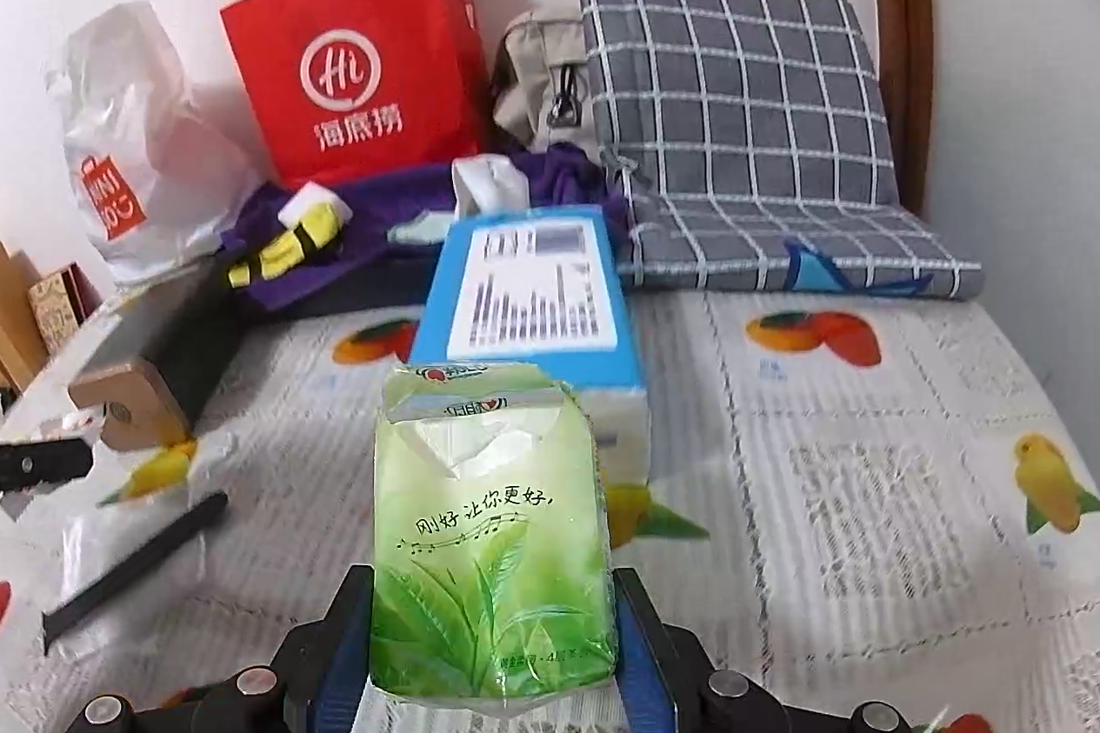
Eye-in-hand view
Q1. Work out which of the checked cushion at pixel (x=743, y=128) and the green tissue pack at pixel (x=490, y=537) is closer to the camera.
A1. the green tissue pack

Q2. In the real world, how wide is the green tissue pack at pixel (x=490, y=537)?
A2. 5.0 centimetres

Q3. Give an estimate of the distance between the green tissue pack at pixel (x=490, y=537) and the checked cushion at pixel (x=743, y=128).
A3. 41.2 centimetres

